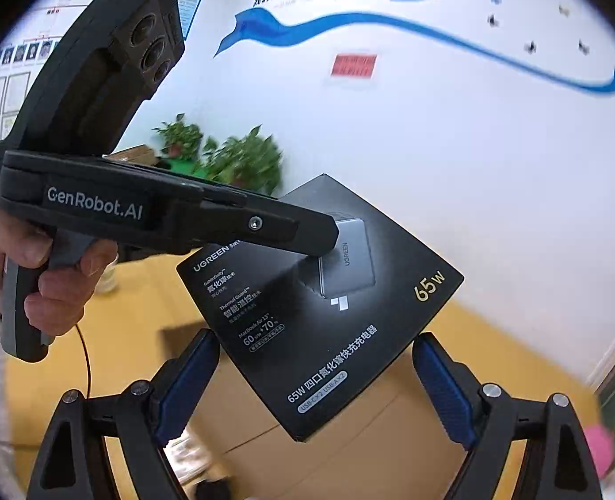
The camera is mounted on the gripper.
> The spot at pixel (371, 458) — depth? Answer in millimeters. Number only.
301
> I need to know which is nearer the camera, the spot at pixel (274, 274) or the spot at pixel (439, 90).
spot at pixel (274, 274)
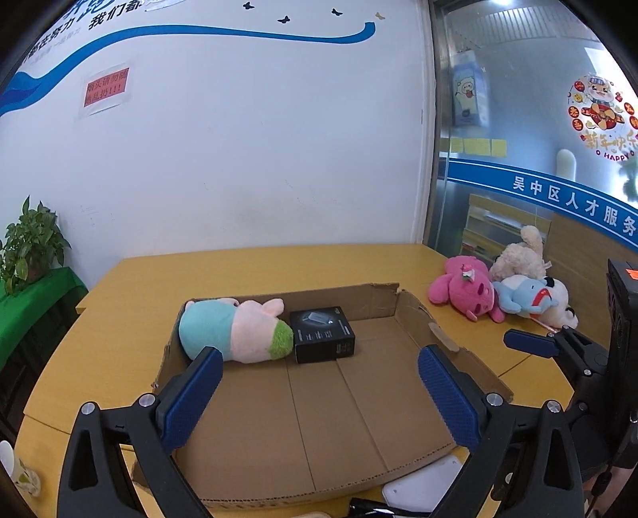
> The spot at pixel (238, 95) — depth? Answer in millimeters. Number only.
679
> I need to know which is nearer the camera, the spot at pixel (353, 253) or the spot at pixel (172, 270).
spot at pixel (172, 270)
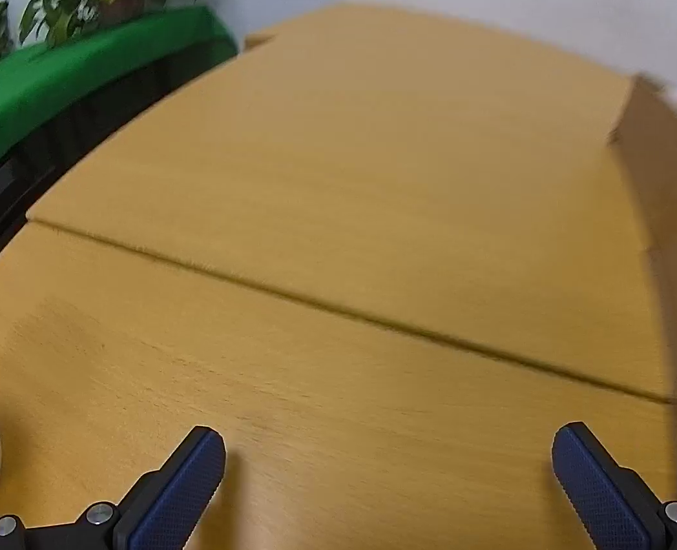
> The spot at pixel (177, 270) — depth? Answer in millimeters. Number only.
159
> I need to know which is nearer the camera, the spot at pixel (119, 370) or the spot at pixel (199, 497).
spot at pixel (199, 497)
